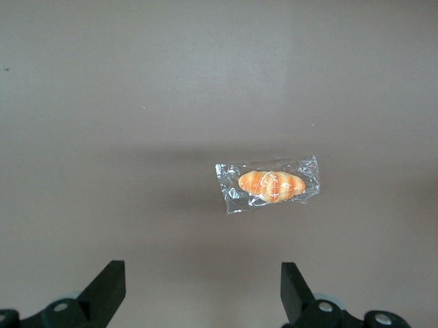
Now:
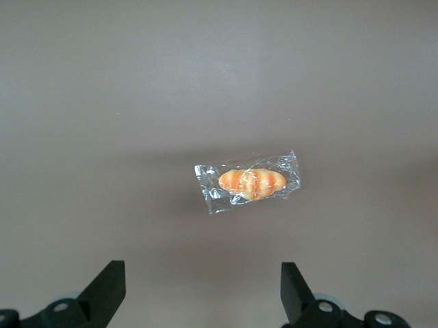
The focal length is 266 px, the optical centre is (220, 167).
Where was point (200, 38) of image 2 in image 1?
[231, 38]
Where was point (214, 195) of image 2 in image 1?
[233, 195]
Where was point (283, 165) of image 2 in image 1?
[304, 169]
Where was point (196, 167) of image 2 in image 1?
[217, 165]
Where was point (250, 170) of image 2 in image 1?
[271, 172]
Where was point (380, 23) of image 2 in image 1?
[412, 34]
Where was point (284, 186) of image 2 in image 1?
[304, 191]
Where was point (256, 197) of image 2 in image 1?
[275, 199]
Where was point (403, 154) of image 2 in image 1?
[423, 166]
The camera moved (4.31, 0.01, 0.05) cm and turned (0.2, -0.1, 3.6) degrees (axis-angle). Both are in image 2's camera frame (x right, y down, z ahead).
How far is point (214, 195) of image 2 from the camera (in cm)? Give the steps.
In image 1: (233, 195)
Lens distortion: small
Without the rotation = (233, 195) rotated by (-0.2, 0.1, -3.6) degrees = (235, 195)
Disparity in x = 235 - 214 = 21 px
Pixels from centre = 235 - 220 = 15 px
Depth = (focal length * move right - pixels from centre * move ahead) / disparity = (266 * 4.31 - 15 * 0.05) / 21 = (1146.46 - 0.75) / 21 = 1145.71 / 21 = 54.6 cm
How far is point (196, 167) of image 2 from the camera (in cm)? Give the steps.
In image 1: (217, 165)
Lens distortion: small
Without the rotation = (217, 165) rotated by (-0.2, 0.1, -3.6) degrees = (217, 166)
Disparity in x = 217 - 196 = 21 px
Pixels from centre = 217 - 220 = -3 px
Depth = (focal length * move right - pixels from centre * move ahead) / disparity = (266 * 4.31 - (-3) * 0.05) / 21 = (1146.46 - (-0.15)) / 21 = 1146.61 / 21 = 54.6 cm
